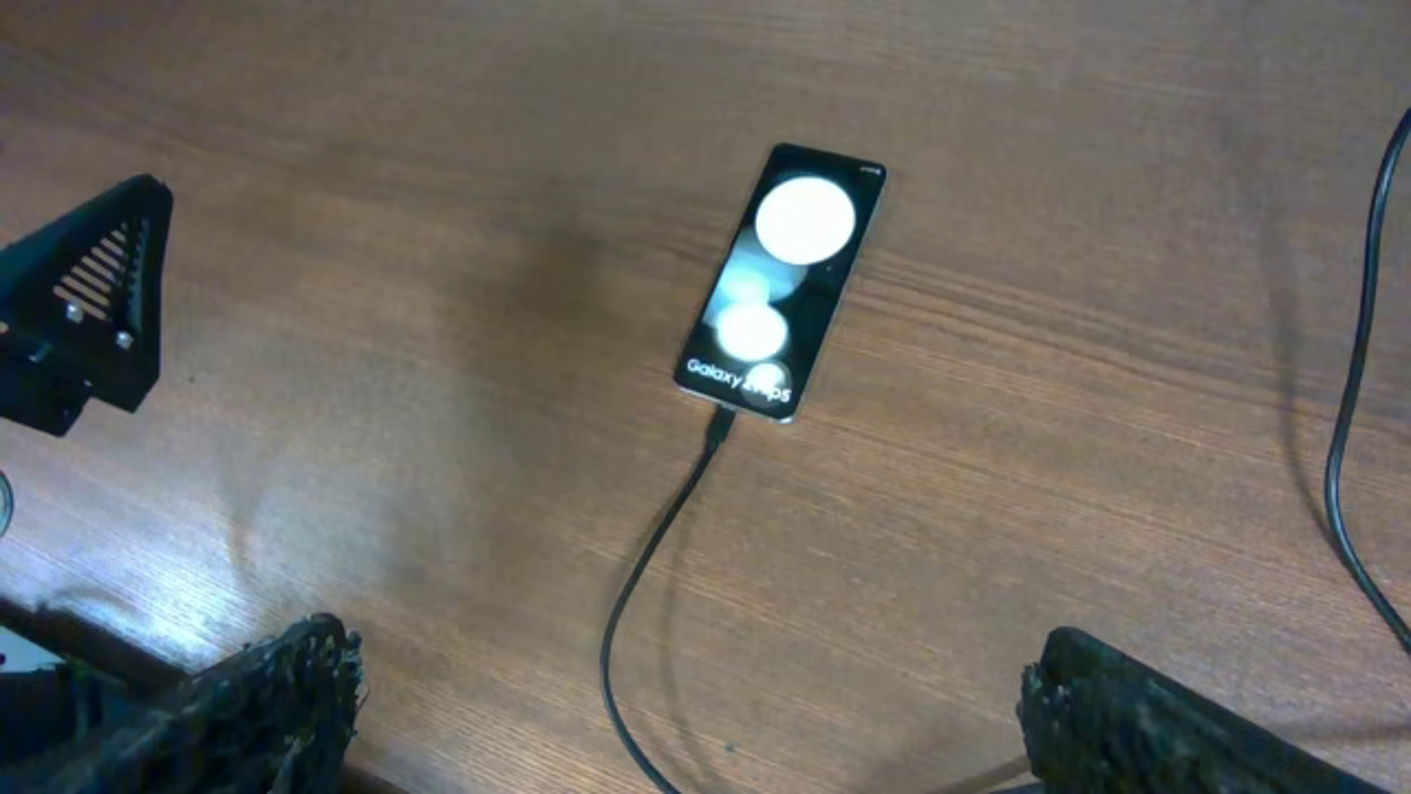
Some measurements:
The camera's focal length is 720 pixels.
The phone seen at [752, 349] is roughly 7.2 cm across.
